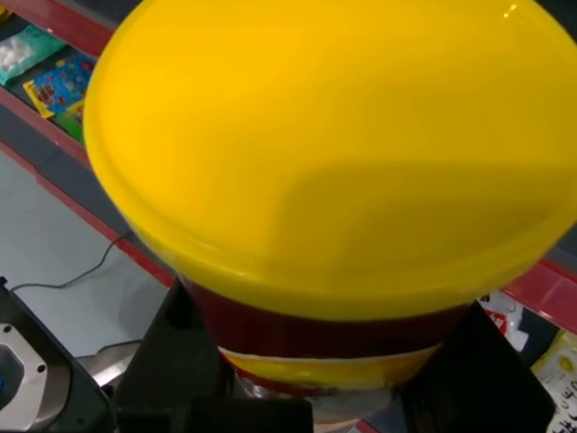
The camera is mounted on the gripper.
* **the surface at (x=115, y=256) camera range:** 50 inches
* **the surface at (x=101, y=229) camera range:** 50 inches
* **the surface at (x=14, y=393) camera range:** 15 inches
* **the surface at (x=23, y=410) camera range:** 15 inches
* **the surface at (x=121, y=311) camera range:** 47 inches
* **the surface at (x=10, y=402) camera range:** 15 inches
